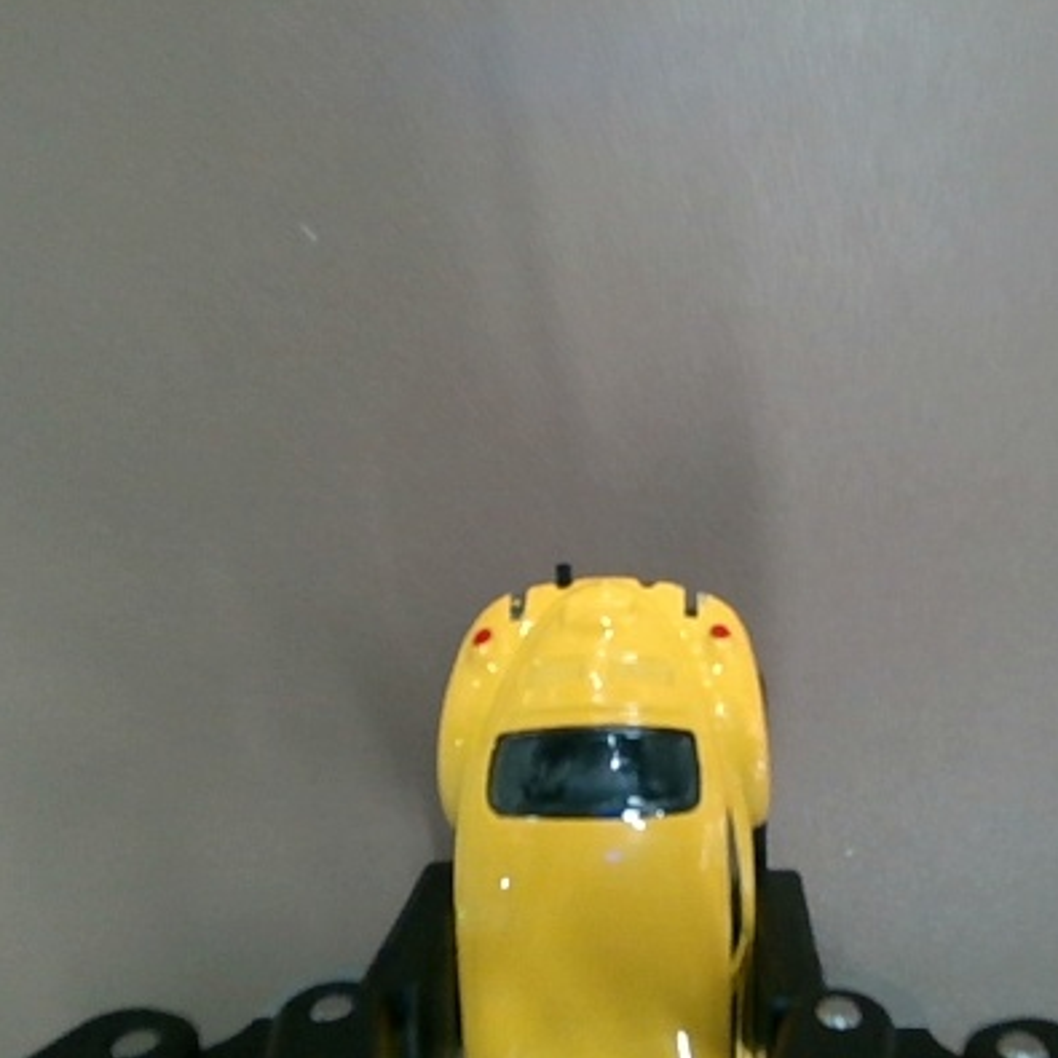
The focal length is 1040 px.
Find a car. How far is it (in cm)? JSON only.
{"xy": [606, 735], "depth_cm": 12.9}
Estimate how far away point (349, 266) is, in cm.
17.2
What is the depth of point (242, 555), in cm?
17.7
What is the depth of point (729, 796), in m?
0.133
